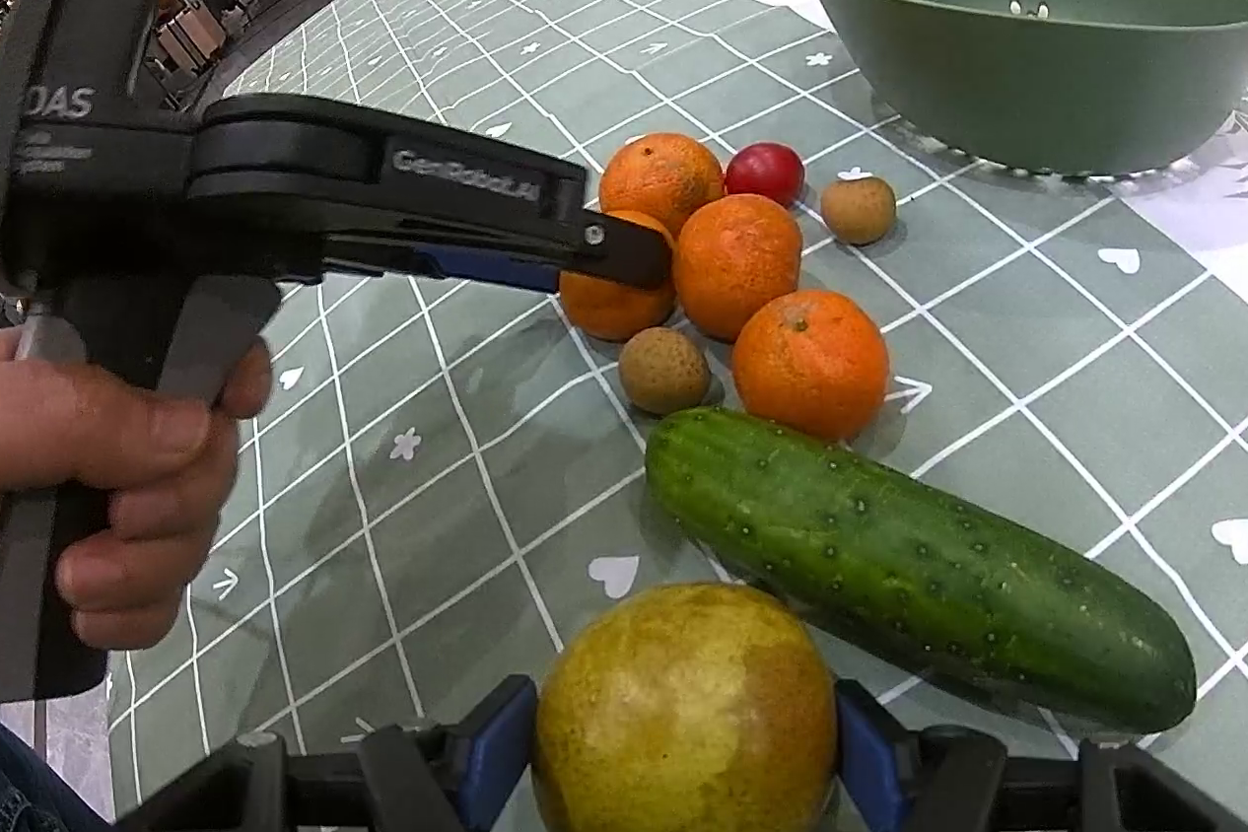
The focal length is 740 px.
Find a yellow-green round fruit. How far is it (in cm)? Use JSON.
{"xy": [686, 728], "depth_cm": 11.4}
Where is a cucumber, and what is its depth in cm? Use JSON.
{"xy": [913, 565], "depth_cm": 15.0}
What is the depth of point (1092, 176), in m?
0.227
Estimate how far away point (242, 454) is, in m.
0.299
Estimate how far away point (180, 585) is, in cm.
14.9
